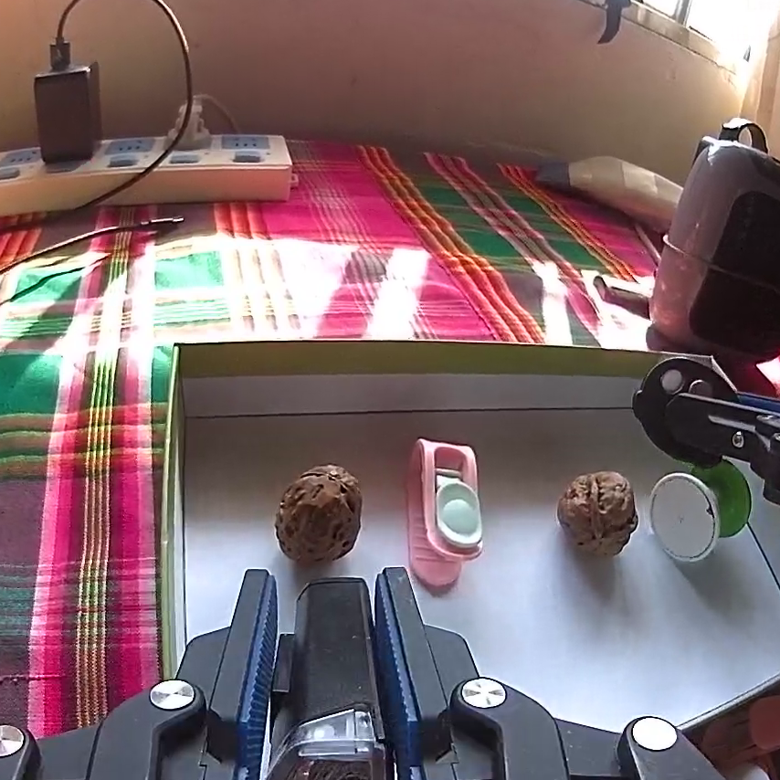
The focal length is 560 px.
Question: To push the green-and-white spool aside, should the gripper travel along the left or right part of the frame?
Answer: right

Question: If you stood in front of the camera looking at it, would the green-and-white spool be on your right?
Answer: no

